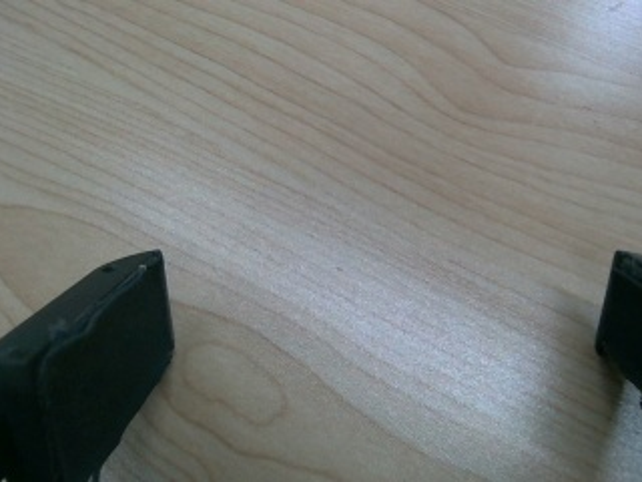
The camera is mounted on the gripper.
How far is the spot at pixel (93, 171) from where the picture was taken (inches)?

4.7 inches

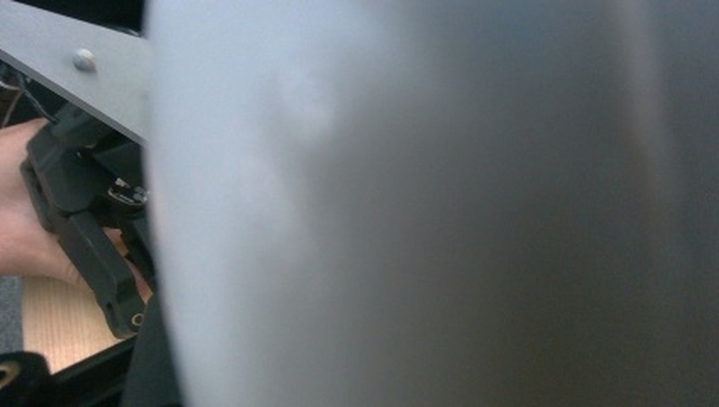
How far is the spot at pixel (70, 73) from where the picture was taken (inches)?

4.6 inches

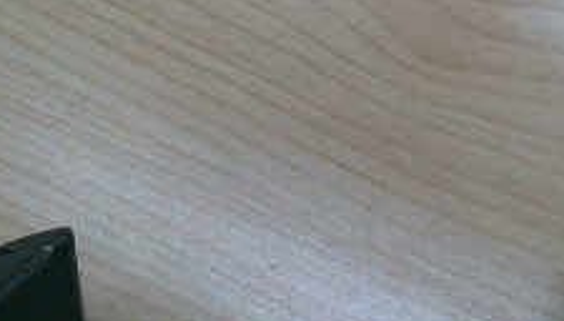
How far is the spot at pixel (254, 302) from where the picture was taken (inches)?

3.8 inches

